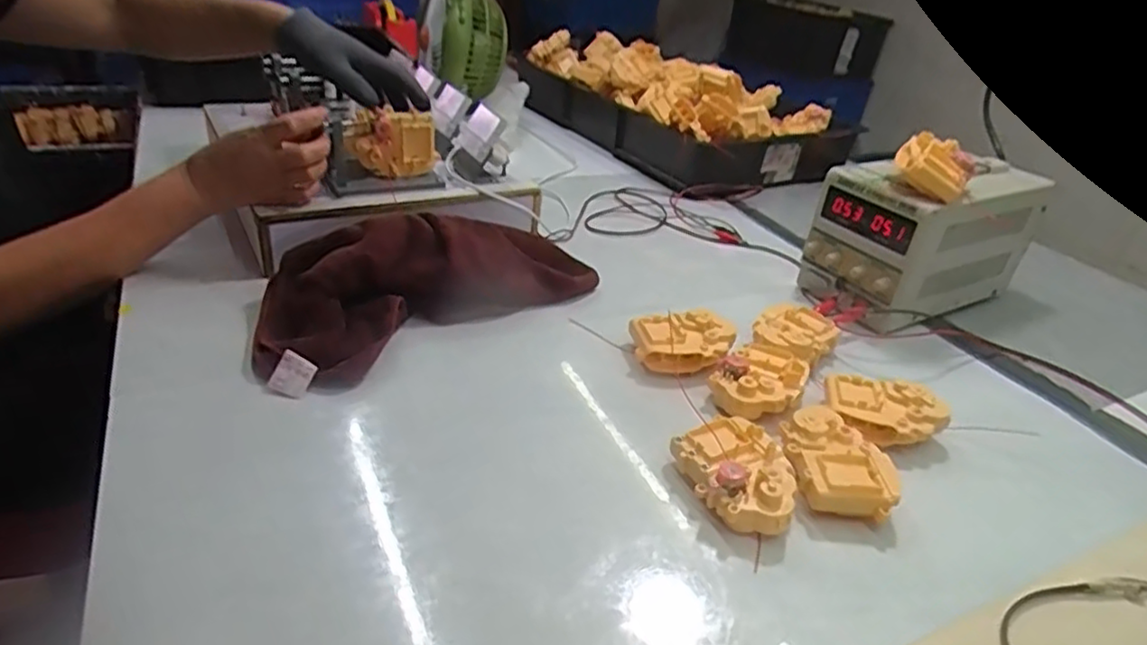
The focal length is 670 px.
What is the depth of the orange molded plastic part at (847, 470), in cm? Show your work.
Endpoints: (780, 424), (889, 514)
True size ≈ 10.9 cm
Size in pixels = √((889 - 780)² + (514 - 424)²) = 141 px
Depth = focal length · true size / size in pixels = 670 · 10.9 / 141 = 51.8 cm
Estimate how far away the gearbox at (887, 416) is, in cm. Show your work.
Endpoints: (825, 401), (951, 416)
True size ≈ 11.0 cm
Size in pixels = √((951 - 825)² + (416 - 401)²) = 127 px
Depth = focal length · true size / size in pixels = 670 · 11.0 / 127 = 58.0 cm
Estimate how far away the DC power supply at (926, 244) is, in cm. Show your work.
Endpoints: (803, 244), (1029, 244)
True size ≈ 26.4 cm
Size in pixels = 1029 - 803 = 226 px
Depth = focal length · true size / size in pixels = 670 · 26.4 / 226 = 78.3 cm
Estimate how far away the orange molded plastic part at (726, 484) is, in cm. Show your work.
Endpoints: (703, 423), (779, 535)
True size ≈ 9.9 cm
Size in pixels = √((779 - 703)² + (535 - 423)²) = 135 px
Depth = focal length · true size / size in pixels = 670 · 9.9 / 135 = 49.1 cm
